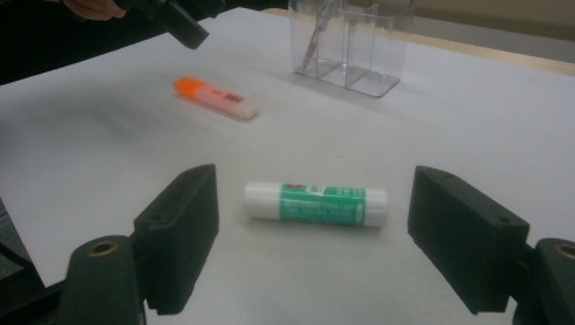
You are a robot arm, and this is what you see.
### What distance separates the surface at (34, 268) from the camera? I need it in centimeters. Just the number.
20.2

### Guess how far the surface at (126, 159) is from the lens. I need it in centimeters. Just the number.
27.9

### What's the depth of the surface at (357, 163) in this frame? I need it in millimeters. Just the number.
258

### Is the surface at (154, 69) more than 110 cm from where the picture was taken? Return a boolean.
false

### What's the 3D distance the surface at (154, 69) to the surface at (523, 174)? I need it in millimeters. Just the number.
449

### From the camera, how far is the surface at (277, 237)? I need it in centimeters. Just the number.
20.6

